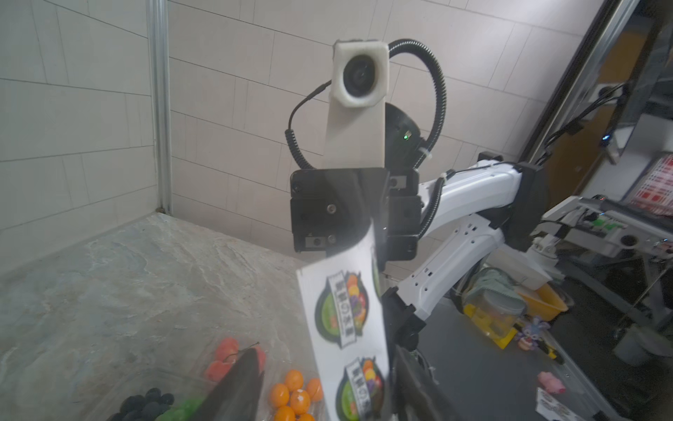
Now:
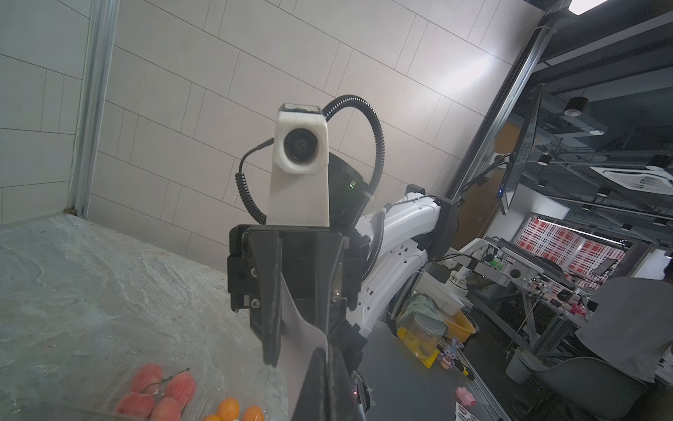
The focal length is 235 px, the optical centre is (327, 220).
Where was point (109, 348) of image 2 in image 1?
[198, 323]
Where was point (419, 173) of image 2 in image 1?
[487, 128]
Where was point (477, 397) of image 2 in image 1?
[567, 384]
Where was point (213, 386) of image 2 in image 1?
[281, 358]
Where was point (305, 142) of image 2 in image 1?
moved
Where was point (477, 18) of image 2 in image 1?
out of view
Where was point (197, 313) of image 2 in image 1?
[263, 292]
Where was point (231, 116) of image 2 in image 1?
[273, 103]
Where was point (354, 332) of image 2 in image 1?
[408, 312]
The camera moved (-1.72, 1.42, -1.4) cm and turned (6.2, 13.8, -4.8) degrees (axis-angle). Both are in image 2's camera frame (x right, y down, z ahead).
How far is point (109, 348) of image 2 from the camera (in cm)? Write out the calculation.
Same point in image 1: (198, 323)
Lens distortion: small, but non-square pixels can throw off triangulation
Depth by eye ≈ 37.4 cm
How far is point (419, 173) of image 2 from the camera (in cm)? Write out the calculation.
Same point in image 1: (487, 128)
Lens distortion: small
With the camera's turn undone = (487, 128) rotated by (-6.2, -13.8, 4.8) degrees = (416, 175)
Shift in x = 416 − 419 = -3 px, too small to triangulate
Depth by eye ≈ 69.1 cm
